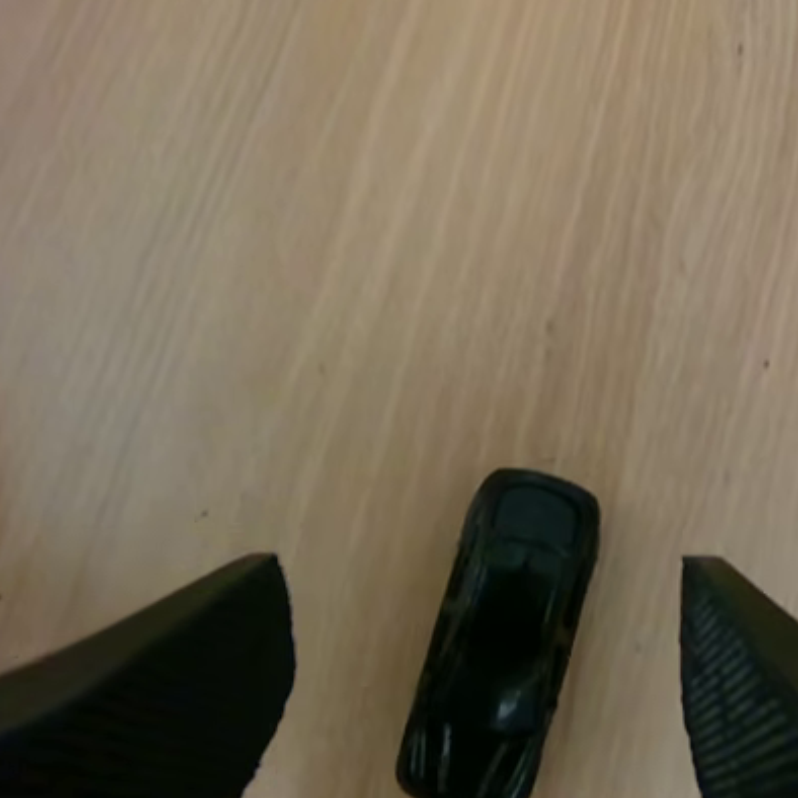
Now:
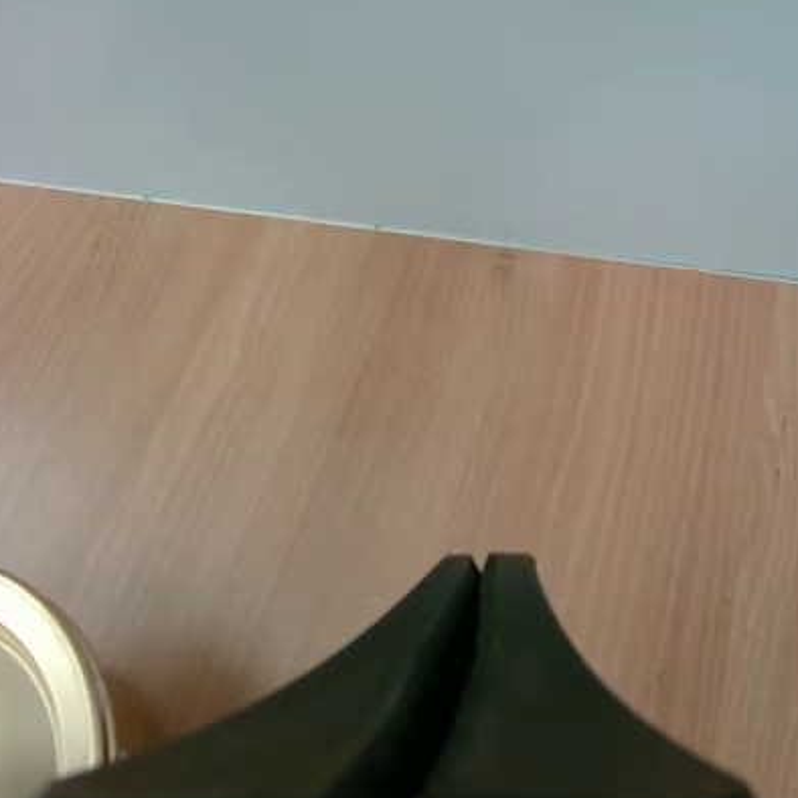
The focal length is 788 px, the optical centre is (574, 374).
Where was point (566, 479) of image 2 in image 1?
[414, 31]
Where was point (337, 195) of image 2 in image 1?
out of view
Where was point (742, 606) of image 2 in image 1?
[679, 229]
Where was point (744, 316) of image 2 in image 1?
out of view
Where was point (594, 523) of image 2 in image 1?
[458, 99]
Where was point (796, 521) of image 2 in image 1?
[764, 118]
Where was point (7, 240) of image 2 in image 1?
out of view
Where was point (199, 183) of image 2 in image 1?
out of view
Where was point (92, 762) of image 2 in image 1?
out of view
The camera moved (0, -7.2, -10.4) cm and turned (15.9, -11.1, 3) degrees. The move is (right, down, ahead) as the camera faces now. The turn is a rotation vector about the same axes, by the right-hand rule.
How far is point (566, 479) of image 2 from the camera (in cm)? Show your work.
Match in image 1: (414, 31)
Lens distortion: small
With the camera's turn undone = (414, 31) rotated by (-15.9, 11.1, -3) degrees = (565, 277)
Shift in y = 277 - 479 = -202 px
Pixels from centre = 277 - 374 = -97 px
Depth = (focal length * move down - pixels from centre * move ahead) / shift = (788 * (-7.2) - (-97) * (-10.4)) / (-202) = (-5673.6 - 1008.8) / (-202) = -6682.4 / (-202) = 33.1 cm
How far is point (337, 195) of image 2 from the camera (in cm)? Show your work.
Match in image 1: out of view, so can't triangulate
Estimated depth ≈ 38.7 cm
